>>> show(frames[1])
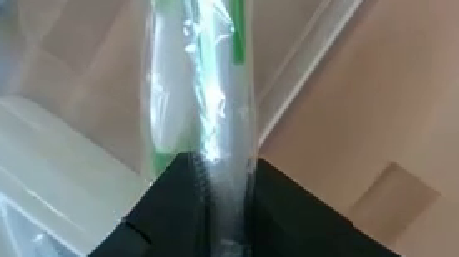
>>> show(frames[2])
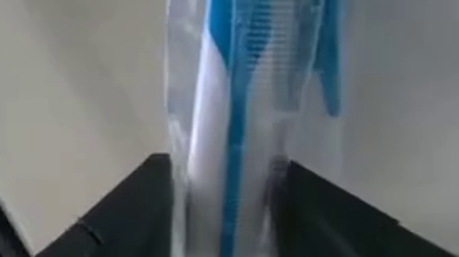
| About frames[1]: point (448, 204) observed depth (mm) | 230 |
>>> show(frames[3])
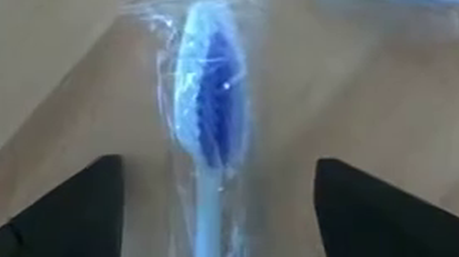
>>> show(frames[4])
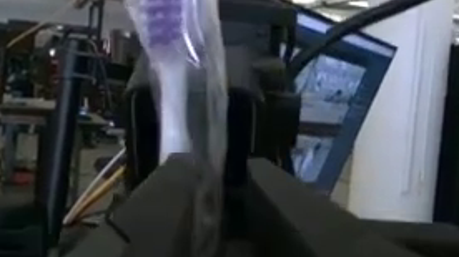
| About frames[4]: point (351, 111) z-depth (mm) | 1259 |
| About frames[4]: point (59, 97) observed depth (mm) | 977 |
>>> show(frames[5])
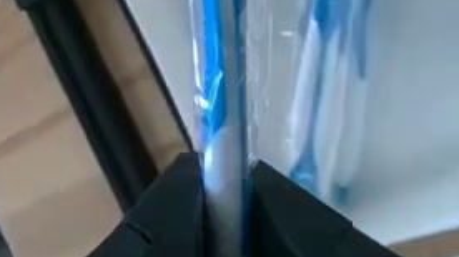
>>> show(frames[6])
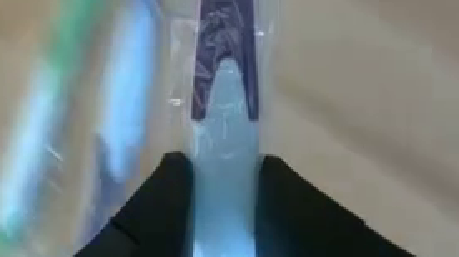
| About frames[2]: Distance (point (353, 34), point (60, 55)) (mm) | 76 |
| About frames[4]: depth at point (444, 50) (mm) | 4023 |
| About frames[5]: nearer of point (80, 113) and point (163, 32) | point (163, 32) |
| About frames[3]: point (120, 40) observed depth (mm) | 98 |
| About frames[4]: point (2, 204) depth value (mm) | 185 |
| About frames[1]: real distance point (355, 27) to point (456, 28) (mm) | 37 |
